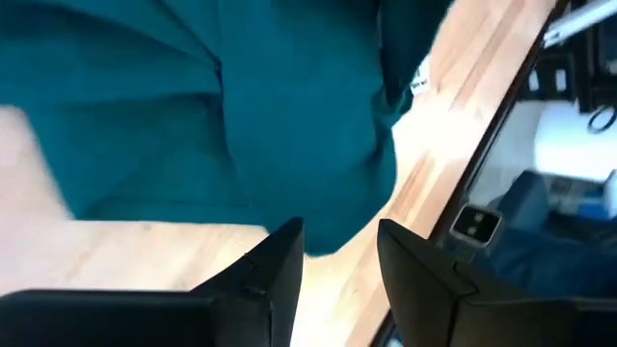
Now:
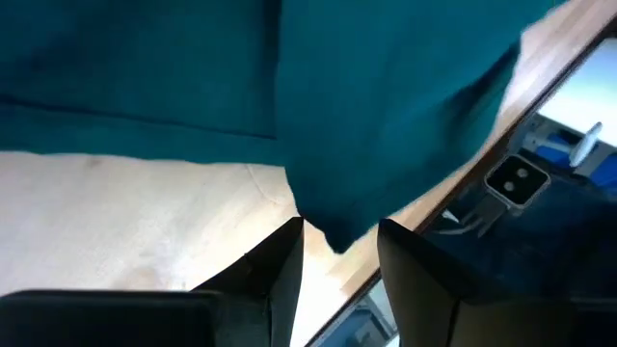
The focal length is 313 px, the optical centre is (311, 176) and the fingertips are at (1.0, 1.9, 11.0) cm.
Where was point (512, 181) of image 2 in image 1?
[474, 225]
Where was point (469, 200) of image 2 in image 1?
[449, 246]
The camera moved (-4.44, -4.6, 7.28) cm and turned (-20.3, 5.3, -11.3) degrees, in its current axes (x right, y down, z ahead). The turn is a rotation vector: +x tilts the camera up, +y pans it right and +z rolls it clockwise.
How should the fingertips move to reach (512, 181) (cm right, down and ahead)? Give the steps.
Match in image 1: (474, 225)
Lens distortion: small
With the camera's turn undone = (474, 225) rotated by (20.3, -5.3, 11.3) degrees = (436, 141)
Parallax in x = 436 − 512 = -76 px
Pixels from centre = 436 − 311 = 125 px
Depth = (focal length × move right − pixels from centre × move ahead) ÷ parallax = (313 × (-4.44) − 125 × 7.28) ÷ (-76) = (-1389.72 − 910) ÷ (-76) = -2299.72 ÷ (-76) = 30.3 cm
Right of the camera ≈ 19.7 cm
Down from the camera ≈ 0.5 cm
Offset = (right, down, depth) − fingertips = (19.7, 0.5, 30.3) − (1.0, 1.9, 11.0) = (18.7, -1.4, 19.3) cm
Between the fingers? no
